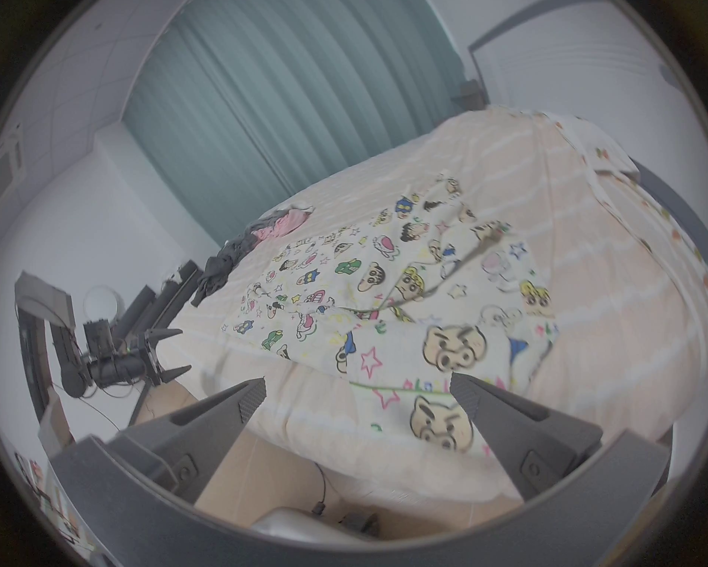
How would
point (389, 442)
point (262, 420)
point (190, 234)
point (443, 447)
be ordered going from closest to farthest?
point (443, 447) < point (389, 442) < point (262, 420) < point (190, 234)

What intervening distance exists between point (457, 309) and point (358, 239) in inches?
10.59

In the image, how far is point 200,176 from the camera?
1.622 meters

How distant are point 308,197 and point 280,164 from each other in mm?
785

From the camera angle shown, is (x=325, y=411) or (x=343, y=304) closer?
(x=325, y=411)

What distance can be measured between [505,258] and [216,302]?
836 mm

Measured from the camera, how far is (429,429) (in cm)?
13.3

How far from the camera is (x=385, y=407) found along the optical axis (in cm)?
16.3

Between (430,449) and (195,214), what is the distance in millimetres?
3074

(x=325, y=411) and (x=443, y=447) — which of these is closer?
(x=443, y=447)

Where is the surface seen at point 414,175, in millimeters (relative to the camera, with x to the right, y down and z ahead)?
(183, -327, 527)

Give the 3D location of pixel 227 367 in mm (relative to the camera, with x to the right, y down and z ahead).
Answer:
(-254, 169, 326)

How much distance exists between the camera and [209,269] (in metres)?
0.751

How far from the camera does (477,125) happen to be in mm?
370

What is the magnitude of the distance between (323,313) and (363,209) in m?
0.365

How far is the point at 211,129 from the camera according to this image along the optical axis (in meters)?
1.255

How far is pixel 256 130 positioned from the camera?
4.226 ft

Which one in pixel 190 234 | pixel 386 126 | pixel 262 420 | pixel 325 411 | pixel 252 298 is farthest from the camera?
pixel 190 234

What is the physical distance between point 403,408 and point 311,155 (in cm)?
179.8

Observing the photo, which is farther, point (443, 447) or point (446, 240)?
point (446, 240)

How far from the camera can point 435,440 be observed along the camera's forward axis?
12.5cm

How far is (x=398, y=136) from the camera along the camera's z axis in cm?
124.1

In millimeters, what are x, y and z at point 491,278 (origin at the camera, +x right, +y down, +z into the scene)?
(164, -6, 199)
